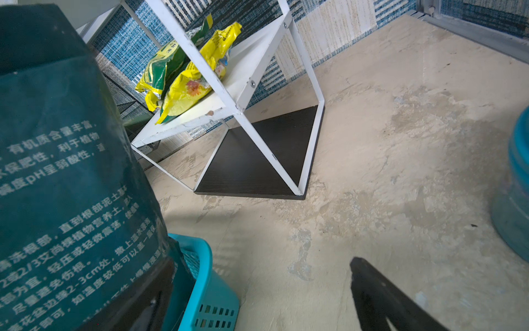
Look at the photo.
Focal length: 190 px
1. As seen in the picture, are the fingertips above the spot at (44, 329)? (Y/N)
Y.
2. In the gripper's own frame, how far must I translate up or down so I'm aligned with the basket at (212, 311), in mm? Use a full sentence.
The gripper's vertical error to the basket at (212, 311), expressed in its own frame, is 121 mm down.
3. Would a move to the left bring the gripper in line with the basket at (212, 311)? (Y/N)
Y
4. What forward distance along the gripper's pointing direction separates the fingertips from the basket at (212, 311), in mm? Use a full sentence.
Depth-wise, along the approach, the basket at (212, 311) lies in front of the fingers by 44 mm.
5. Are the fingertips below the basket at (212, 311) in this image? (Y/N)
N.
